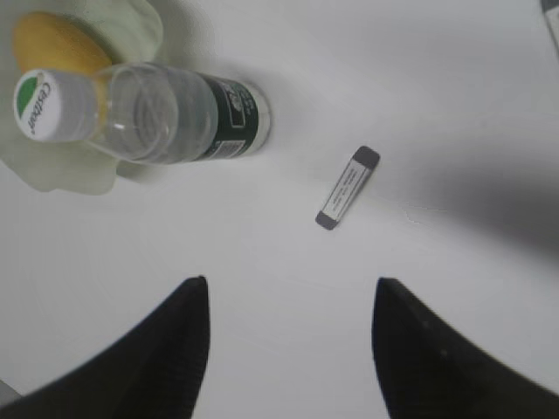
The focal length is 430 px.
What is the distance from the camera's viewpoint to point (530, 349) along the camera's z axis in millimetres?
274

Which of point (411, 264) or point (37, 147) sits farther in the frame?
point (37, 147)

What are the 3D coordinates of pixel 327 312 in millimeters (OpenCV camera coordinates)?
(36, 90, 326)

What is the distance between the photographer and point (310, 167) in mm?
316

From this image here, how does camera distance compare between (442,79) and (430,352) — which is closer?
(430,352)

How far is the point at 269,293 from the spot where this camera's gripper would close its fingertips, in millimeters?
228

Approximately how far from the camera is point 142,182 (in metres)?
0.379

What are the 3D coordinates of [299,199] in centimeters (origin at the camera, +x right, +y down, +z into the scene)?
(1.5, 0.5, 32.3)

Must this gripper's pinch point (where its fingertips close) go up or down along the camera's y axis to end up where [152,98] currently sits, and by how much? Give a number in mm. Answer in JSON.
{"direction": "up", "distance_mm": 84}

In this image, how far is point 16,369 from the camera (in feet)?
1.575

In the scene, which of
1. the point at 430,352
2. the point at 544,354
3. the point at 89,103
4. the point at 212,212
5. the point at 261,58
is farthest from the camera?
the point at 212,212

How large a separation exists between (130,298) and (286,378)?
0.163m

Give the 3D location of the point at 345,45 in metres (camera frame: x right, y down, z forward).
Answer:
(0.045, -0.101, 0.296)

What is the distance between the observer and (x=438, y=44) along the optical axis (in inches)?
10.78

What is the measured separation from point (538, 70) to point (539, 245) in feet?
0.345

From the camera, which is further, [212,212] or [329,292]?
[212,212]

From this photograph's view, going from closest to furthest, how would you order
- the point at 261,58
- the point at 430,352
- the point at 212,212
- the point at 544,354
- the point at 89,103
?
the point at 430,352, the point at 89,103, the point at 544,354, the point at 261,58, the point at 212,212

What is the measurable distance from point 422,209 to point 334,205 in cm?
6.0

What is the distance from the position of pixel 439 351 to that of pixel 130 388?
5.5 centimetres

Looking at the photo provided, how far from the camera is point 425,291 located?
0.295 metres

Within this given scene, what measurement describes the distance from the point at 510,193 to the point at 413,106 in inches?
3.17

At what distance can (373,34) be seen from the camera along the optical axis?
0.946 ft

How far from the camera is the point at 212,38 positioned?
33.5 cm

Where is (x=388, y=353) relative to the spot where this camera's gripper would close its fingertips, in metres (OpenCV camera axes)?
(0.023, 0.003, -0.016)

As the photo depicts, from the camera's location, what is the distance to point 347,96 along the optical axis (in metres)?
0.300

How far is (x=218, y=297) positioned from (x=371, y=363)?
0.435 ft

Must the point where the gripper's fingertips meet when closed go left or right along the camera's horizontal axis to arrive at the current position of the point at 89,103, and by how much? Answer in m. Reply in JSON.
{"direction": "left", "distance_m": 0.086}
